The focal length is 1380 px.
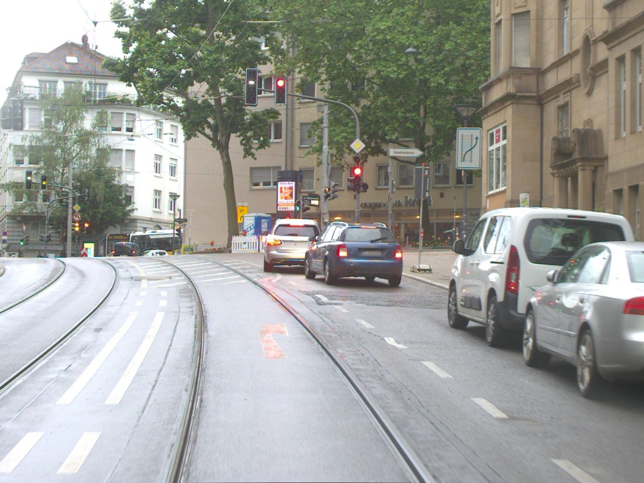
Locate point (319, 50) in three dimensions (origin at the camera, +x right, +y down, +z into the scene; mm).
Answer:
(-115, -10100, 73312)

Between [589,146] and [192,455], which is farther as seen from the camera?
[589,146]

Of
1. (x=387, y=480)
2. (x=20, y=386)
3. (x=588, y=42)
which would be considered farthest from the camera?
(x=588, y=42)

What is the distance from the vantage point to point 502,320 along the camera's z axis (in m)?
17.4

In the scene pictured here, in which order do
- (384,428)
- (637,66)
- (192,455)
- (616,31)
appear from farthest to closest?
1. (616,31)
2. (637,66)
3. (384,428)
4. (192,455)

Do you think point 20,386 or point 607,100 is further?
point 607,100

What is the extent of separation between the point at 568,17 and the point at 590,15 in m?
2.24

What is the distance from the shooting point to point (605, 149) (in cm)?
3720

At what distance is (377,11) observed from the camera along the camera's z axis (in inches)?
2788

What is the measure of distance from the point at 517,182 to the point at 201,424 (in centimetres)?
3444

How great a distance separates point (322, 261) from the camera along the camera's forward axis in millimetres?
34322

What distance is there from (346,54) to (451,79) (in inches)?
257

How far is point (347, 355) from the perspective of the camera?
15.0 metres

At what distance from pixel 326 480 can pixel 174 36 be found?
236ft

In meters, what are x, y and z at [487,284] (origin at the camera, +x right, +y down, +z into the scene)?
(2.22, 0.57, 18.53)

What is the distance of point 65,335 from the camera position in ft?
55.9

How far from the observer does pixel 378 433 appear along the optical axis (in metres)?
9.78

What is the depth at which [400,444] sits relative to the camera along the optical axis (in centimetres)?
922

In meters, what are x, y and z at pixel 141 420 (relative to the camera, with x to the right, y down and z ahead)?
(-1.33, 1.31, 10.14)

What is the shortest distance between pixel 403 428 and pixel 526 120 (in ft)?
112

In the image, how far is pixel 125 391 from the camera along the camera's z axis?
1182 cm

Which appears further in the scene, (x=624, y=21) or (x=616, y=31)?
(x=616, y=31)

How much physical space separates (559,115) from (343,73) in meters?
34.9
